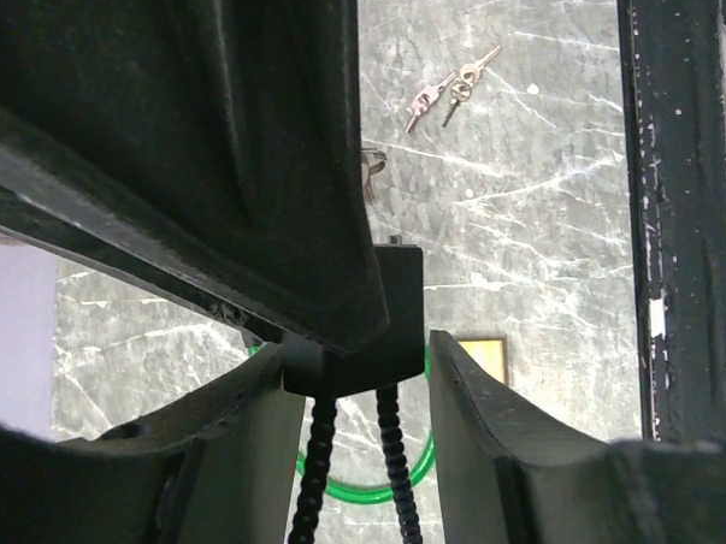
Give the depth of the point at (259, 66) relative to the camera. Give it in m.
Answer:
Approx. 0.079 meters
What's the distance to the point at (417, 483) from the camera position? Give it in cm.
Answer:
Approx. 46.4 centimeters
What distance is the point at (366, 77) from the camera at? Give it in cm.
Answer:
Approx. 53.3 centimeters
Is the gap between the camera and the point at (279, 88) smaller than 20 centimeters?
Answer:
Yep
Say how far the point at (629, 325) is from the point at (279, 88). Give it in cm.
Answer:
Approx. 40.1 centimeters
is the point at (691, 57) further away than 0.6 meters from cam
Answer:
Nope
